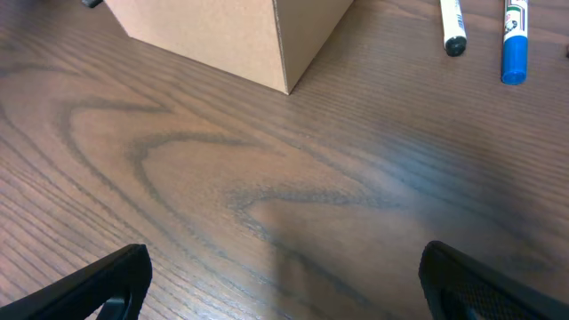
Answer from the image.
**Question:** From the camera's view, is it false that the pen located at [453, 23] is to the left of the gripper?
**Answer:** yes

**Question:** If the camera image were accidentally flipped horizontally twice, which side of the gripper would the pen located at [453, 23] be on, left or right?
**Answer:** right

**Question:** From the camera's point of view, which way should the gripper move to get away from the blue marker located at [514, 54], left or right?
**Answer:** left

